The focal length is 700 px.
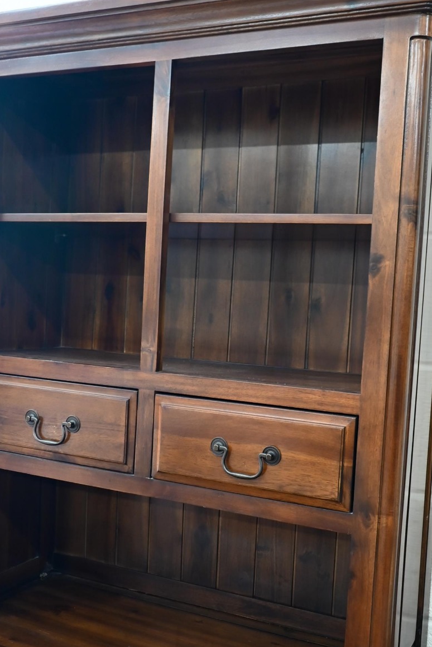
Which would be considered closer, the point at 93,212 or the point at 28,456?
the point at 28,456

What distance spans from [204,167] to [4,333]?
65 cm

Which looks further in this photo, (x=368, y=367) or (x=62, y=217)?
(x=62, y=217)

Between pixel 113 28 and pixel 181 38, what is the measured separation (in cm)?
16

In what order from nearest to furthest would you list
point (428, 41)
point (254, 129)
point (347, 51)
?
point (428, 41), point (347, 51), point (254, 129)

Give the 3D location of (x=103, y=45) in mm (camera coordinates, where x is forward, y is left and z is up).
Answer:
(1508, 236, 584)

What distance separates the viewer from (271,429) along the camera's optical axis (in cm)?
135

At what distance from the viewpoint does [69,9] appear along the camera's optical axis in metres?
1.48

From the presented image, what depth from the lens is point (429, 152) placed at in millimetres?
1286

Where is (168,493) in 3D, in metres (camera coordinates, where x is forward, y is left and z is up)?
(1.44, 0.10, -0.35)

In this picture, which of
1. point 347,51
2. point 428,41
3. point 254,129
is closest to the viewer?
point 428,41

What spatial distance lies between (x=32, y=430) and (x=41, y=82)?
0.85 metres

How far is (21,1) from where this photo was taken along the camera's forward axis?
207 cm

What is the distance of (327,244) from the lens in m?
1.65

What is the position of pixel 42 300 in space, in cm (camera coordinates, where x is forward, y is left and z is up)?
(188, 46, 6)

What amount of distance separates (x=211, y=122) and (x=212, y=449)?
33.3 inches

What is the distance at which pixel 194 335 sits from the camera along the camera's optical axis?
1.80m

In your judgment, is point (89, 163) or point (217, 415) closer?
point (217, 415)

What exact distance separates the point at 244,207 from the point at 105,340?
53 cm

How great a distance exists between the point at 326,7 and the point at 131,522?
133 centimetres

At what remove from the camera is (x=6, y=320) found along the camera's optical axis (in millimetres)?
1745

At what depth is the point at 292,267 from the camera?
1.69m

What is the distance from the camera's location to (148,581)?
1.84m
